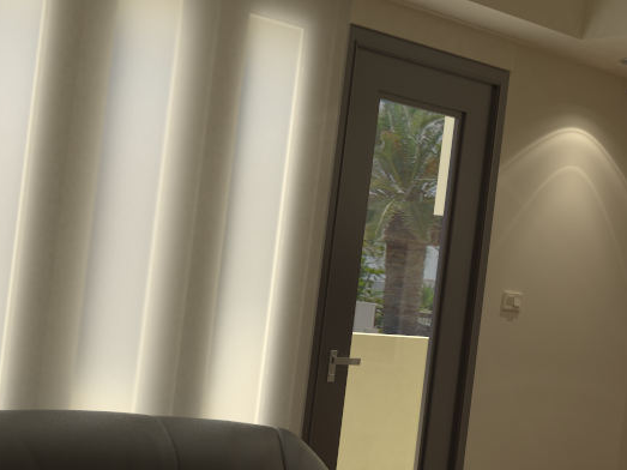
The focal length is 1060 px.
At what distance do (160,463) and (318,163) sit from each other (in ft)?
4.73

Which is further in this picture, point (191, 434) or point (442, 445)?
point (442, 445)

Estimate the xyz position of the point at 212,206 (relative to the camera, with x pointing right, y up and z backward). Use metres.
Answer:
(-0.37, 0.10, -3.91)

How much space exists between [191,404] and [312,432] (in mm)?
659

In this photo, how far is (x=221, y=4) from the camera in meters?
3.89

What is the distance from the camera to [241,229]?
4.00m

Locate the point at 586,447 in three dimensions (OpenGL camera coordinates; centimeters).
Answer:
(137, -108, -554)

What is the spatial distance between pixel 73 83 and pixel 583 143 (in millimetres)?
2813

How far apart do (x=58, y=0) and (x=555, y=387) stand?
3.15m

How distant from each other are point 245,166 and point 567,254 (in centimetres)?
203

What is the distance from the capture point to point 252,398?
408 cm

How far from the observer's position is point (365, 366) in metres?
4.57

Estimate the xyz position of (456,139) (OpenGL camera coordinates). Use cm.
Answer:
(63, 42, -483)

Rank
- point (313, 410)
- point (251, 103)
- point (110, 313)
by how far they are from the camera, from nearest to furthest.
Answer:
point (110, 313) < point (251, 103) < point (313, 410)

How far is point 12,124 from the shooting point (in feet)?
11.1

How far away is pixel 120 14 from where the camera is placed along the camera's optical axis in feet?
11.9

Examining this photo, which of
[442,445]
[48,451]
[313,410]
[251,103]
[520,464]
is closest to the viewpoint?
[48,451]

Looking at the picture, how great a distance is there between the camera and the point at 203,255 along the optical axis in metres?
3.89

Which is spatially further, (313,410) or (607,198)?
(607,198)

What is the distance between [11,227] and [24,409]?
0.61m

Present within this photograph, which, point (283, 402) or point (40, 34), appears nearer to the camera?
point (40, 34)

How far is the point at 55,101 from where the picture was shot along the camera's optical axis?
11.4 ft

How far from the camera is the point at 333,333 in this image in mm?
4398
